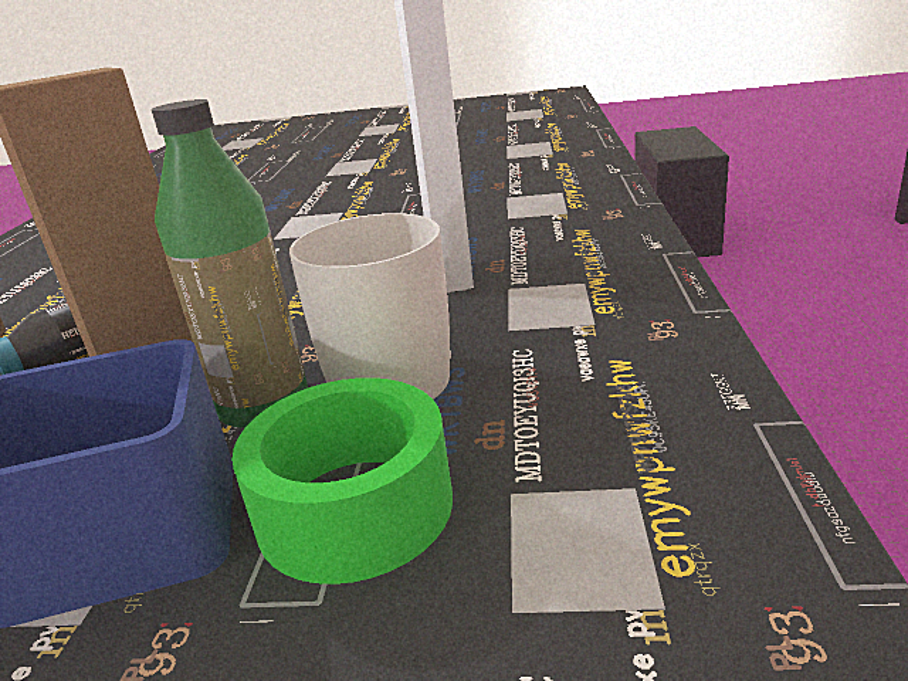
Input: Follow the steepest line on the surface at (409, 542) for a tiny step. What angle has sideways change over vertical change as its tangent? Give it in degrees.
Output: 0 degrees
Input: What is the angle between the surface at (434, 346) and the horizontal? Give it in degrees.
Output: 86 degrees
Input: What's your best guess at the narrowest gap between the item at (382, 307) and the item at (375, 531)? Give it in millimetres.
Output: 29 mm
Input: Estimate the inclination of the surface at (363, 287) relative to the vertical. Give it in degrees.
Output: 0 degrees
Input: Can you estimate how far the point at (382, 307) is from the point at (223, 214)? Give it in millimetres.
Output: 100 mm
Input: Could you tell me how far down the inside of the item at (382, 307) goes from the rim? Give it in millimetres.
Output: 98 mm
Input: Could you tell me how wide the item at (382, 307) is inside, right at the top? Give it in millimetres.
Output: 88 mm
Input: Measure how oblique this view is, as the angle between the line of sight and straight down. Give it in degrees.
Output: 62 degrees
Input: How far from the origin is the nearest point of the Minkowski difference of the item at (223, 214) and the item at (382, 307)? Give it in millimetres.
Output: 9 mm
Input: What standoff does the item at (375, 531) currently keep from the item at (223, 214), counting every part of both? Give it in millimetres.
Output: 57 mm
